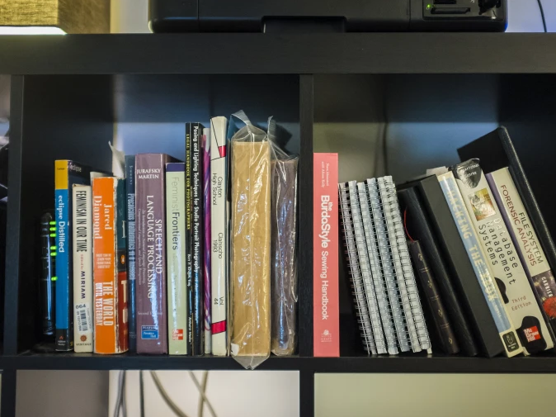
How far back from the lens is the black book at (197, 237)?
Around 669 mm.
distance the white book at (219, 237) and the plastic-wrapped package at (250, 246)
The distance is about 39 mm.
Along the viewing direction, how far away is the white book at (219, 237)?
Estimated at 665 mm.
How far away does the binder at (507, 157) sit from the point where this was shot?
Around 704 mm.
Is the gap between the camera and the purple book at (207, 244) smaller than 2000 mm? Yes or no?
Yes
